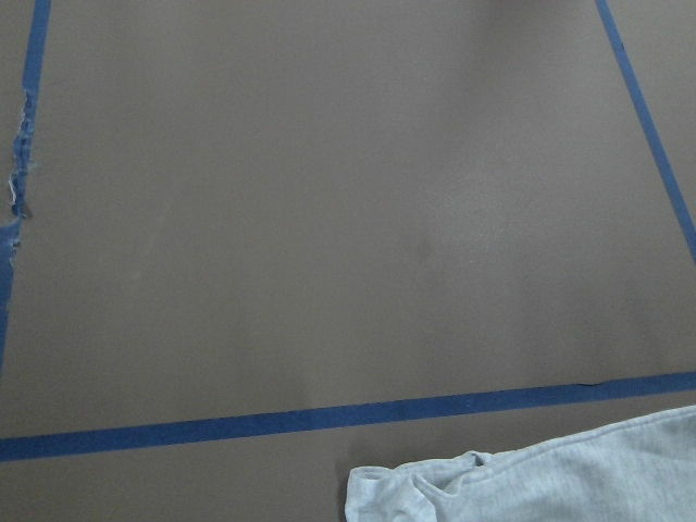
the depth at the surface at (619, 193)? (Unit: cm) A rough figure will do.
Roughly 32 cm
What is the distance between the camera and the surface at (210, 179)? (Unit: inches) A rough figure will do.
Roughly 11 in
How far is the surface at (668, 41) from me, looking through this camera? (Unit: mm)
Roughly 379 mm
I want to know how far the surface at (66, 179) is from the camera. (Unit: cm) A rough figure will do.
Roughly 28 cm
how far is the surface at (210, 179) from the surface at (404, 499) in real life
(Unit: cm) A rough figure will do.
Roughly 20 cm
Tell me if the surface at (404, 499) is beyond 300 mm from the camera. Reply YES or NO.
NO
